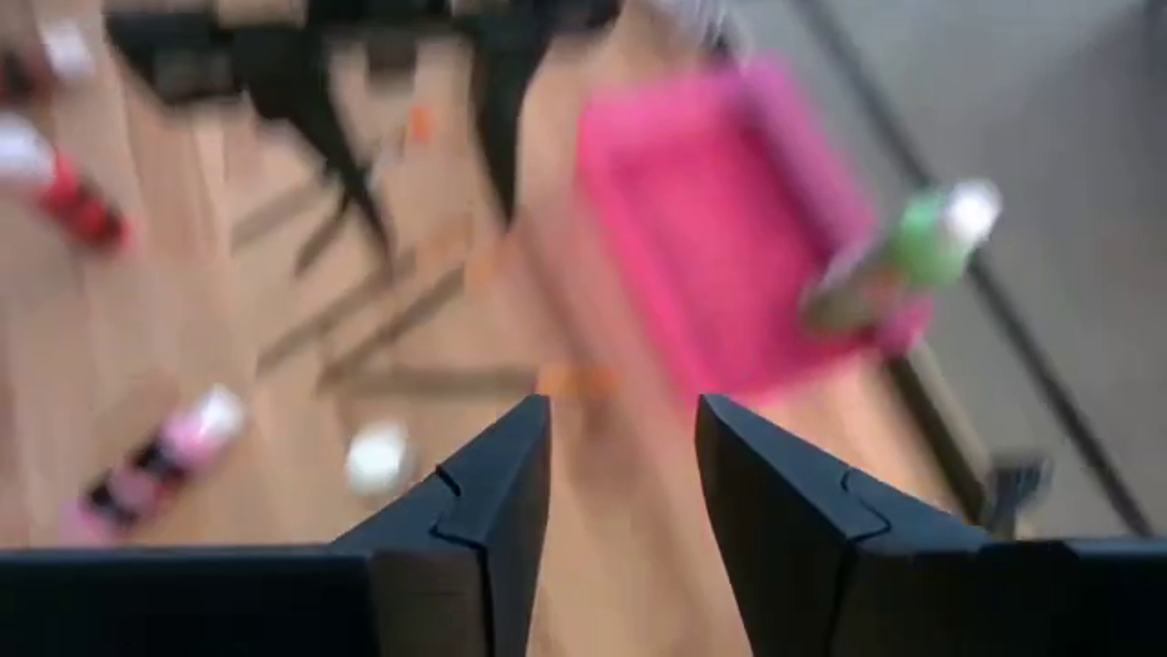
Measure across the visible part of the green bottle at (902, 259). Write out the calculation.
Actual size ≈ 4.8 cm
Opposite edges: (882, 233), (929, 293)
Size in pixels = √((929 − 882)² + (293 − 233)²) = 76 px
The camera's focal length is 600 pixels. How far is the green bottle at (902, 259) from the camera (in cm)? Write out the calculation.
Depth = focal length × actual size / size in pixels = 600 × 4.8 / 76 = 37.9 cm
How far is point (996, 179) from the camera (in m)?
1.75
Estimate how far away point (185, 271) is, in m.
0.41
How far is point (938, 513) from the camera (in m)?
0.07
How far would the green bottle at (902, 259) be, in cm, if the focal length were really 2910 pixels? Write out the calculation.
Depth = focal length × actual size / size in pixels = 2910 × 4.8 / 76 = 183.8 cm
